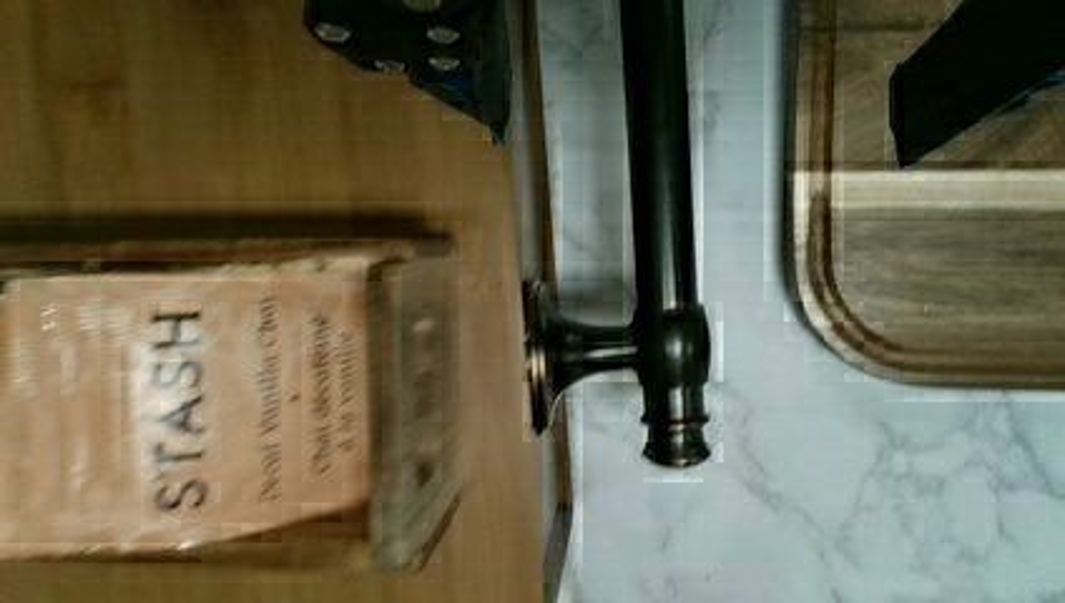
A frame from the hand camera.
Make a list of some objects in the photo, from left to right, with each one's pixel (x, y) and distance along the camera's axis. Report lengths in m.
1. wooden cutting board: [109, 106]; 0.235 m
2. wooden tray: [948, 267]; 0.324 m

